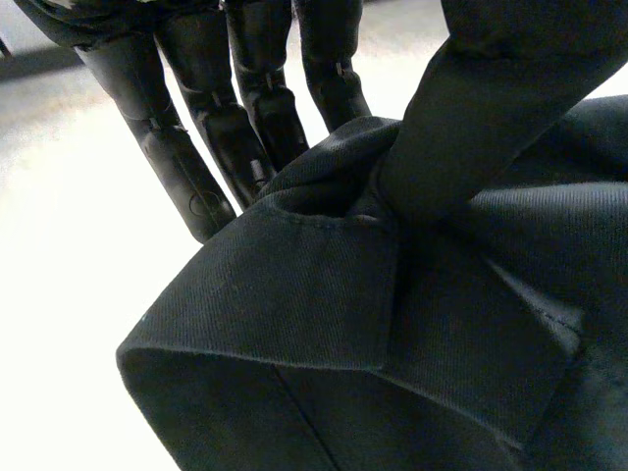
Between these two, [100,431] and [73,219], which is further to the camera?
[73,219]

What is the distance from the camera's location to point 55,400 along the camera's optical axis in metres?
0.65

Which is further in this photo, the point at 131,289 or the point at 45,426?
the point at 131,289

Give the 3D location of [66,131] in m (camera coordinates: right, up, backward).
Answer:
(-0.664, 0.285, -1.019)

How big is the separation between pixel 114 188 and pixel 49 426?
51.9 centimetres

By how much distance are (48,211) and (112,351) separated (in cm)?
39.8

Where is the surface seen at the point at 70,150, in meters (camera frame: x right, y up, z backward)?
(-0.629, 0.227, -0.981)

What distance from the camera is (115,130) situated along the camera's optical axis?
1030 mm

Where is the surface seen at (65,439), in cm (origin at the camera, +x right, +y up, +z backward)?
(-40.6, -32.6, -62.1)

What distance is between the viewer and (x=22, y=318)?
2.398 feet

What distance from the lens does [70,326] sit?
72.6 centimetres

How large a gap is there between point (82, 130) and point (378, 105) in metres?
0.82

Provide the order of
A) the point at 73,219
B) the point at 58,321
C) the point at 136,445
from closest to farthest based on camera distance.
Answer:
the point at 136,445, the point at 58,321, the point at 73,219

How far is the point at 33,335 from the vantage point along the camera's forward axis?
714 mm

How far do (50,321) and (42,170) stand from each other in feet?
1.39

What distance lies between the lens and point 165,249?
0.83 meters

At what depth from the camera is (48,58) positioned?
3.719ft

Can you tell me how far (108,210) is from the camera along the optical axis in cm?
88.2

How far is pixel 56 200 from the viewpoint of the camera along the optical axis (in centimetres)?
89.1

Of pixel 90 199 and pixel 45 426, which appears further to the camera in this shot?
pixel 90 199

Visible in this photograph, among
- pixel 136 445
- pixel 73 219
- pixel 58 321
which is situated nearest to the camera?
pixel 136 445

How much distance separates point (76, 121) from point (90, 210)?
0.33 meters

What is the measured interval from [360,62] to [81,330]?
1085 millimetres
